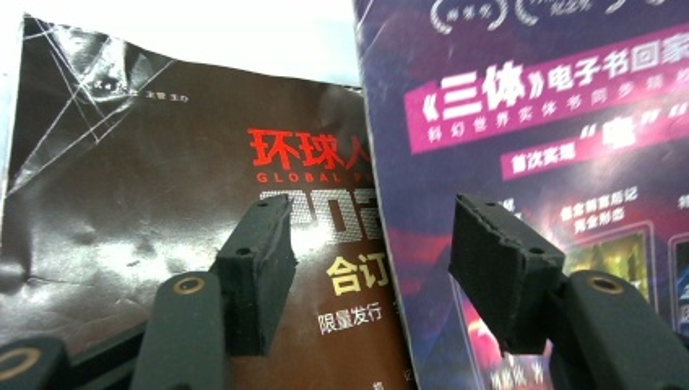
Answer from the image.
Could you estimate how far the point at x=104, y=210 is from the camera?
Approx. 0.099 m
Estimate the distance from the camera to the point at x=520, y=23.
Approx. 0.137 m
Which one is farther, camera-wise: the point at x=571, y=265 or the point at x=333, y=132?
The point at x=333, y=132
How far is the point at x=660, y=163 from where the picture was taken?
Approx. 0.128 m
